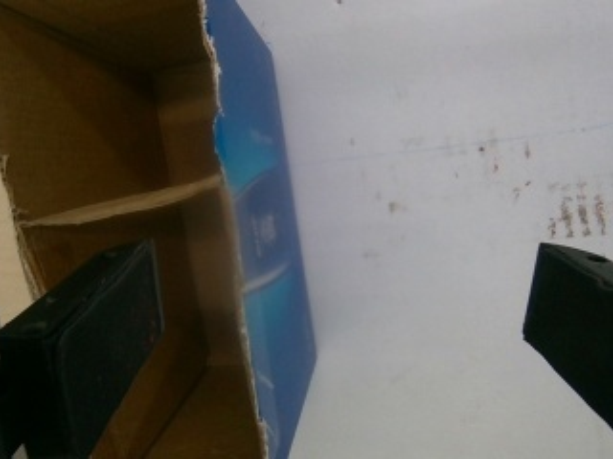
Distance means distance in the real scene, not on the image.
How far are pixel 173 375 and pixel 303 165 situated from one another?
184mm

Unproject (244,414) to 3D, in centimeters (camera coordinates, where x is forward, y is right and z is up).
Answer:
(28.3, -4.3, -12.7)

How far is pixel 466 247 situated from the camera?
0.318 metres

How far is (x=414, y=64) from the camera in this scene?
30.2 cm

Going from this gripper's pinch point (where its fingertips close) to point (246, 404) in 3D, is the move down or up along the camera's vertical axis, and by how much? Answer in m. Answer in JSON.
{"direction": "down", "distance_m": 0.119}

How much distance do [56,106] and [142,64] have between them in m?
0.097

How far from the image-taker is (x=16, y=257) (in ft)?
1.260

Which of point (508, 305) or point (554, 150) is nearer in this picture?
point (554, 150)

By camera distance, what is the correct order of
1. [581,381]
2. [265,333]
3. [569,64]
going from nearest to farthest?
1. [581,381]
2. [265,333]
3. [569,64]

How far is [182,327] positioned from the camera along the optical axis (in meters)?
0.318

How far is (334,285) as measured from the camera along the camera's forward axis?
335 mm

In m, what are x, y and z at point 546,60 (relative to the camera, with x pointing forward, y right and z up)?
(0.291, 0.168, 0.119)

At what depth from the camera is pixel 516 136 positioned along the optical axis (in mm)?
301

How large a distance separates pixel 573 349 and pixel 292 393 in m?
0.187

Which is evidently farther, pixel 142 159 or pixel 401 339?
pixel 401 339

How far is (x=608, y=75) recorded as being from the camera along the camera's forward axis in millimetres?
288

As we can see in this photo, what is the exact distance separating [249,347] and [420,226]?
0.189m

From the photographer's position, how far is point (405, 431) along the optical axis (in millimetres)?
348

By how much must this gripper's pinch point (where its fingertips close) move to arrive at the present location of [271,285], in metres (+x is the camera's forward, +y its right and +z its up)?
(0.110, -0.027, -0.024)

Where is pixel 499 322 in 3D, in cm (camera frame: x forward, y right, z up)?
(32.4, 14.9, -7.2)

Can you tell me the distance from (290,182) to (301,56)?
9.5 cm

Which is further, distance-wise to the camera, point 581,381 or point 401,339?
point 401,339

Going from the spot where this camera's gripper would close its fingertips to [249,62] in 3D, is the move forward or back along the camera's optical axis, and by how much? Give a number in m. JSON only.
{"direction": "forward", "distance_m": 0.119}

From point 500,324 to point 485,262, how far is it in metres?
0.051

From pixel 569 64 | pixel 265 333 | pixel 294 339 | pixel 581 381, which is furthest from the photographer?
pixel 569 64

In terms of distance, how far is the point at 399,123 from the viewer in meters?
0.310

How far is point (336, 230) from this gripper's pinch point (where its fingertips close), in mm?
216
